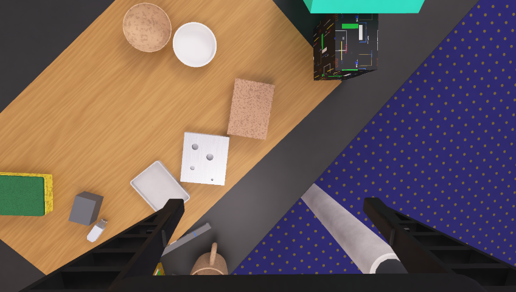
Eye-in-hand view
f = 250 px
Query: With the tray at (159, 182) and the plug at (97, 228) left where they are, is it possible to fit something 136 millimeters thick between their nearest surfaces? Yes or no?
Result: No
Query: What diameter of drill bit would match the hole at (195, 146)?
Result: Approx. 12 millimeters
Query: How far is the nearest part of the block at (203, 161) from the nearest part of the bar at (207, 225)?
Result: Approx. 84 millimeters
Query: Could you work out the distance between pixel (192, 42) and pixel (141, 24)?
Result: Approx. 94 millimeters
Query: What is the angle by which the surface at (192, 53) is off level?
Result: Approx. 0 deg
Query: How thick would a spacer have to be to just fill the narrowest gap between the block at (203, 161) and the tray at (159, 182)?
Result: Approx. 8 millimeters
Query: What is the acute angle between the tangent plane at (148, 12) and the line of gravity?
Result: Approx. 45 deg
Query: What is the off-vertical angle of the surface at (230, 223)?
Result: Approx. 90 deg
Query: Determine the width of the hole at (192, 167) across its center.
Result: Approx. 8 millimeters
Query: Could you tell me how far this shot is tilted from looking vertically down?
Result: Approx. 8 deg
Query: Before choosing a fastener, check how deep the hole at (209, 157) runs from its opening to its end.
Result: Approx. 13 millimeters
